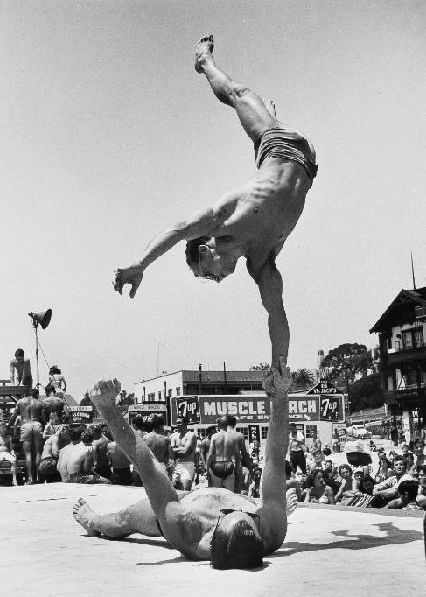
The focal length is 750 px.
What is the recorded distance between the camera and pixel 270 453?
15.4 feet

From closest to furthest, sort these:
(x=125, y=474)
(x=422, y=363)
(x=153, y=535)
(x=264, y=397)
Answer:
(x=153, y=535)
(x=125, y=474)
(x=264, y=397)
(x=422, y=363)

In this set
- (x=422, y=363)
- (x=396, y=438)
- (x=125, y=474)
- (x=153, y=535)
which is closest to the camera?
(x=153, y=535)

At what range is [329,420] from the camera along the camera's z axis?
2384cm

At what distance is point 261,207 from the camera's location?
5.46m

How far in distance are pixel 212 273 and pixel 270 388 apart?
1.35 m

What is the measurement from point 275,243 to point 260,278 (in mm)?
360

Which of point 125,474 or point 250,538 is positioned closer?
point 250,538

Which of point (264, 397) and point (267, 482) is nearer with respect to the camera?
point (267, 482)

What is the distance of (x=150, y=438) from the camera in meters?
11.0

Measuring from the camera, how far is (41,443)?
13.7 metres

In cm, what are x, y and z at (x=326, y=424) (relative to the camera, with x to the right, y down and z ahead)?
(716, 790, 4702)

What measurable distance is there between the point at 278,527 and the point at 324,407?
19660mm

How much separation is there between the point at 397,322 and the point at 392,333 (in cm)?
127

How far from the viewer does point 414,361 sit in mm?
69863

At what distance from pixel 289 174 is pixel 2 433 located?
10.5 metres

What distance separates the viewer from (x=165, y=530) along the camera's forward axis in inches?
187

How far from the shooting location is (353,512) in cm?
684

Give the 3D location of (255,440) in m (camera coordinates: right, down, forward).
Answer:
(1.80, 5.98, 31.41)

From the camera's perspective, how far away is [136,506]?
5.51m

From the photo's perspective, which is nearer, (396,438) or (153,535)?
(153,535)

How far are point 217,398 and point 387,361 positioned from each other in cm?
4365

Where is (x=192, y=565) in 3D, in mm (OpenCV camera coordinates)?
(-121, 1602, 4482)
